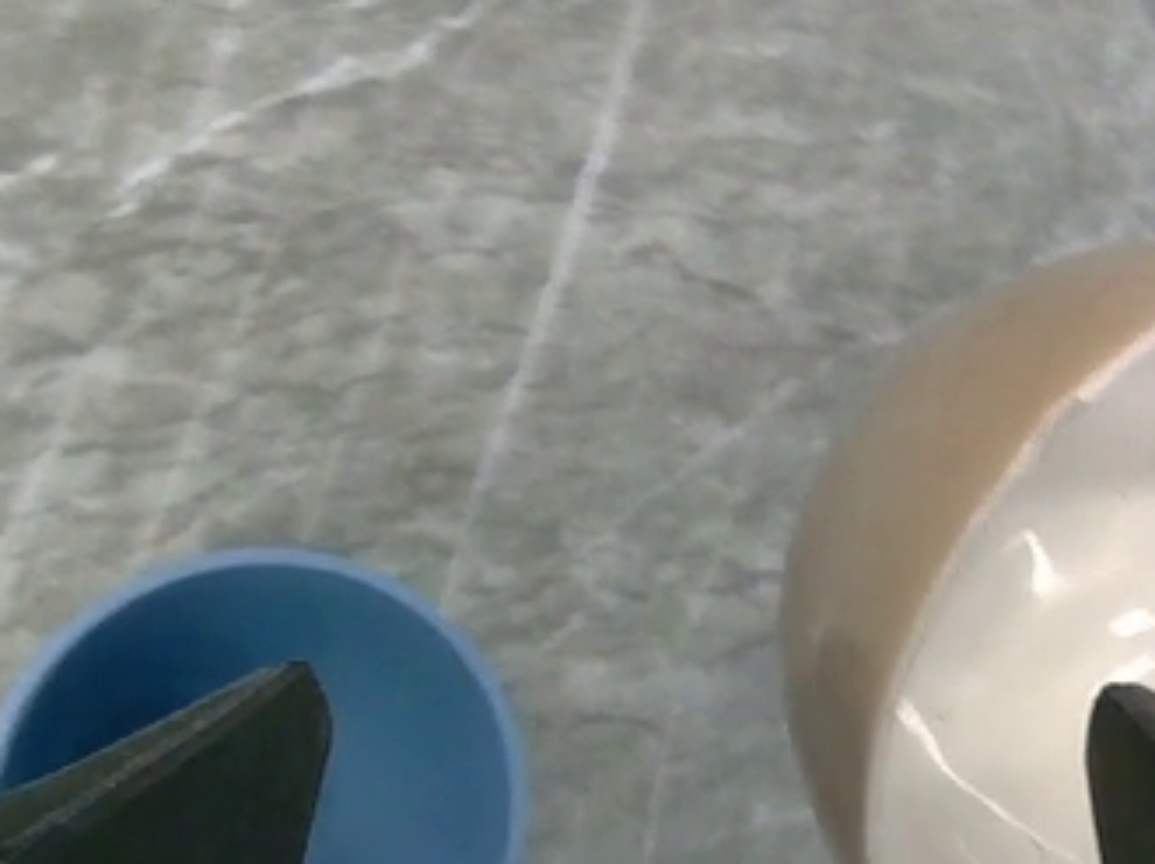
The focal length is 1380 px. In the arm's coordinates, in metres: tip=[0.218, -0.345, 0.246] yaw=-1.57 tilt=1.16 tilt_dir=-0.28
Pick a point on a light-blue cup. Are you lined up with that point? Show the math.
Light-blue cup: at (421, 813)
Going straight down, the gripper lands at: (245, 769)
Gap right in the picture ≈ 0.014 m
Gap up in the picture ≈ -0.010 m
Picture right, in the arm's axes = (cos(yaw), sin(yaw)) = (cos(-1.57), sin(-1.57)) = (0.001, -1.000)
Picture up, in the arm's axes = (-sin(yaw), cos(yaw)) = (1.000, 0.001)
Move = gap right × picture right + gap up × picture up = 0.014 × (0.001, -1.000) + (-0.010) × (1.000, 0.001) = (-0.010, -0.014) m
Target = tip + move = (0.218, -0.345) + (-0.010, -0.014) = (0.208, -0.359) m
Length of the move = √((-0.010)² + (-0.014)²) = 0.017 m
Lined up (within 0.02 m)? 0.017 < 0.02, so yes
